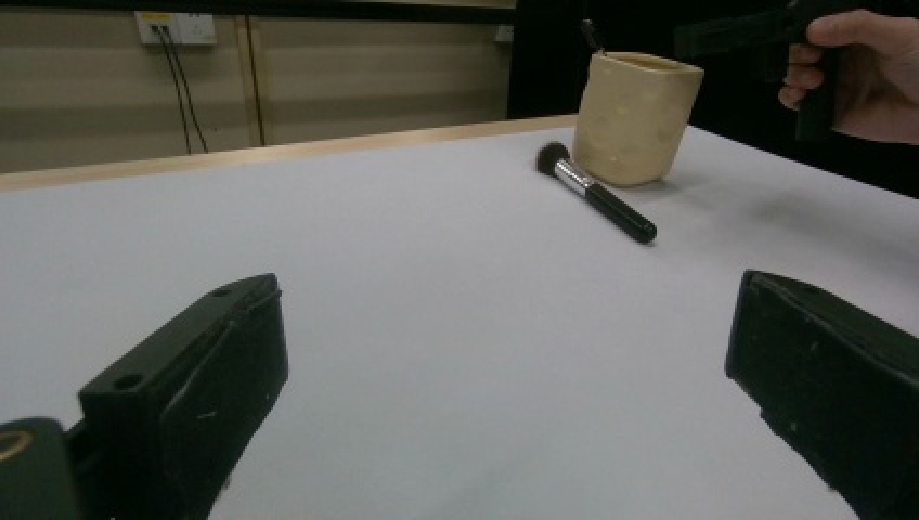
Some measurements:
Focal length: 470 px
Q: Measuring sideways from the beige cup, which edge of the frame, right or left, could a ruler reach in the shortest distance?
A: right
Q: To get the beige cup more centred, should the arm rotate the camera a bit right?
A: yes
